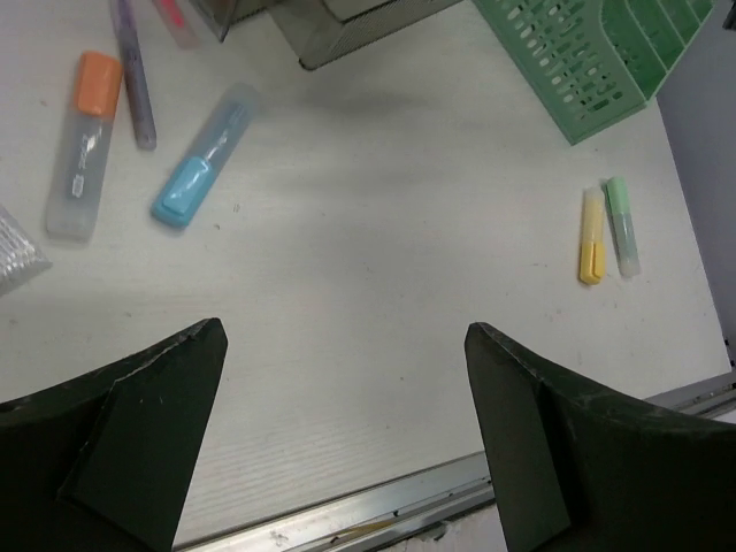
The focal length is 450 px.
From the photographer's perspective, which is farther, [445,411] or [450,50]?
[450,50]

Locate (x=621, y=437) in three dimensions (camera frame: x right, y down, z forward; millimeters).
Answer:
(36, 21, 61)

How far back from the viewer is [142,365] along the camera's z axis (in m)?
0.101

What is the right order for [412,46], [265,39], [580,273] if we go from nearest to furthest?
[265,39] < [412,46] < [580,273]

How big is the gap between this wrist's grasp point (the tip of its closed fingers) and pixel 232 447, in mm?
173

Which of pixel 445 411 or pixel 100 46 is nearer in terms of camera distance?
pixel 100 46

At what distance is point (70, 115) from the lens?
10.60 inches

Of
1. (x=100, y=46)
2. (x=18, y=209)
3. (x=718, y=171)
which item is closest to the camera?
(x=18, y=209)

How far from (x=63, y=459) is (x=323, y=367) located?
0.825 feet

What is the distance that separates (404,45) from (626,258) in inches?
13.61

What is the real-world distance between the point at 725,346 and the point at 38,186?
783mm

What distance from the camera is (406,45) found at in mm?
428

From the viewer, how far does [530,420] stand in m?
0.093

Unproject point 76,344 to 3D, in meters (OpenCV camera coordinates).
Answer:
(-0.158, 0.036, 0.250)

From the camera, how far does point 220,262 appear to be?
0.299m

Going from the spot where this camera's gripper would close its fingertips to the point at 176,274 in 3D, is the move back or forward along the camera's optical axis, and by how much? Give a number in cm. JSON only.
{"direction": "forward", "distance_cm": 13.5}

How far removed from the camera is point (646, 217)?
579mm

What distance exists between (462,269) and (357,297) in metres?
0.113

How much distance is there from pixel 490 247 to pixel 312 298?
191 millimetres

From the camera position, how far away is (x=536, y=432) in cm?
9.0

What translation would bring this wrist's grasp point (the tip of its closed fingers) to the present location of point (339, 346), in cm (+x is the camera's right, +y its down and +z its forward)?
(-0.9, 3.1, 18.0)

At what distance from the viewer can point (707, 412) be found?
0.553 meters

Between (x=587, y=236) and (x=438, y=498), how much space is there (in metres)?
0.325

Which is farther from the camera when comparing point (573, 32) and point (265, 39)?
point (573, 32)

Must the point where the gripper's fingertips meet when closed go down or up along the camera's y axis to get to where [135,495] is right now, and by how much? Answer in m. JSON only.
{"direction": "down", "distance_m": 0.028}

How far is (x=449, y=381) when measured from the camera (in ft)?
1.216

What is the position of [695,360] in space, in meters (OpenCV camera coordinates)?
(0.425, 0.101, 0.565)
